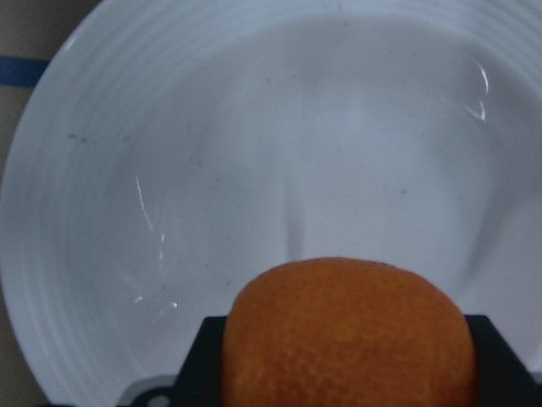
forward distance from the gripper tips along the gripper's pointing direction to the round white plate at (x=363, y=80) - 0.3in
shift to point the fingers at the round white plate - 0.3in right; 3.2in up
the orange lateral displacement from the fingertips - 0.2in left
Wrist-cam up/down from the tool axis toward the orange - up
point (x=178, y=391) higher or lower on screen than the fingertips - lower
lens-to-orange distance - 5.0in
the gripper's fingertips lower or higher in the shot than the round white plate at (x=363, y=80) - lower
